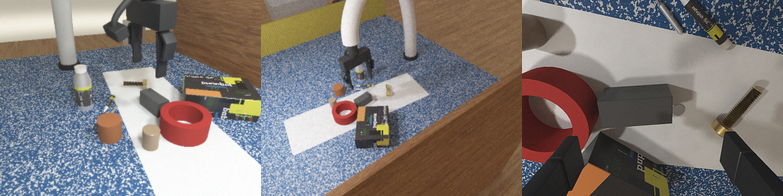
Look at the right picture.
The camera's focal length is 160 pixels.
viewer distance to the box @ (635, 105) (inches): 7.1
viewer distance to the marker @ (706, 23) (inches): 6.9
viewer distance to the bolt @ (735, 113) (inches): 8.6
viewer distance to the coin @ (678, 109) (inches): 9.2
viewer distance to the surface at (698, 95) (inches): 8.9
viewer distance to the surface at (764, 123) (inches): 10.0
